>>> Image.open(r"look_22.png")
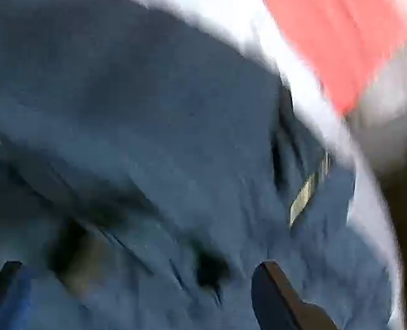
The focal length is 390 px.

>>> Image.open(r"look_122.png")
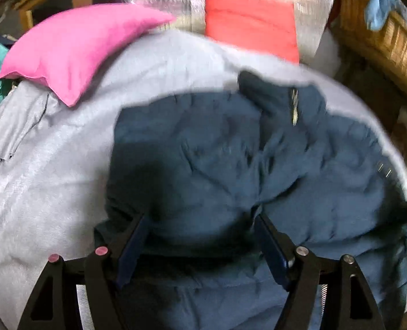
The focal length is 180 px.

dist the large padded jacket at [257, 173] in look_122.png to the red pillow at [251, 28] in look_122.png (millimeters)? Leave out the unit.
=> 654
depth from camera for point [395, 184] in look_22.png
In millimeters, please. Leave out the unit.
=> 1204
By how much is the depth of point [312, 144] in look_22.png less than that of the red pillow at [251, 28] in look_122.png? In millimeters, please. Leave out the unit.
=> 128
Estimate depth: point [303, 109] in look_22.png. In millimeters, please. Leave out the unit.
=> 601
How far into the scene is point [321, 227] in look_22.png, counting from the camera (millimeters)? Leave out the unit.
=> 378
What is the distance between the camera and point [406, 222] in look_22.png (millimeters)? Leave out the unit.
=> 1132
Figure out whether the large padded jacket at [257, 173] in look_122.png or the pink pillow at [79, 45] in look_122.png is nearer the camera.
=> large padded jacket
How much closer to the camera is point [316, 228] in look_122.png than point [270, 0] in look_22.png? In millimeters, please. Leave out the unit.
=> 578
